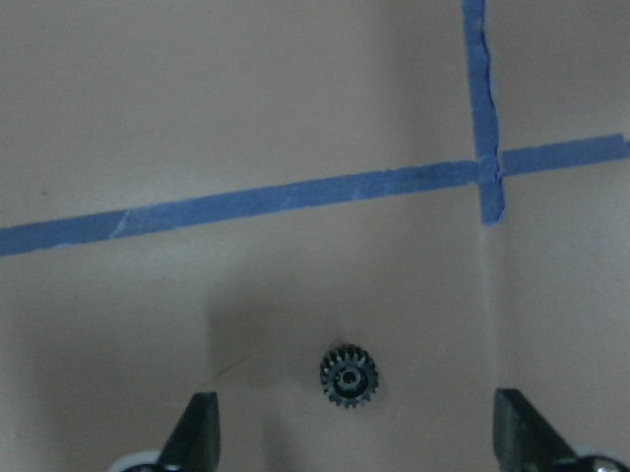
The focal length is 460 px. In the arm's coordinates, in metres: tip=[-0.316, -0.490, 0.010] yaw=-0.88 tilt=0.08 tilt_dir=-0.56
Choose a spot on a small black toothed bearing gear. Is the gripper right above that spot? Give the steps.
Small black toothed bearing gear: at (348, 374)
Spot straight below the gripper: (346, 381)
Gap right in the picture ≈ 0.001 m
Gap up in the picture ≈ 0.003 m
Picture right, in the arm's axes = (cos(yaw), sin(yaw)) = (cos(-0.88), sin(-0.88)) = (0.637, -0.771)
Picture up, in the arm's axes = (-sin(yaw), cos(yaw)) = (0.771, 0.637)
Move = gap right × picture right + gap up × picture up = 0.001 × (0.637, -0.771) + 0.003 × (0.771, 0.637) = (0.003, 0.001) m
Target = tip + move = (-0.316, -0.490) + (0.003, 0.001) = (-0.313, -0.489) m
Length of the move = √(0.003² + 0.001²) = 0.003 m
Lined up (within 0.02 m)? 0.003 < 0.02, so yes
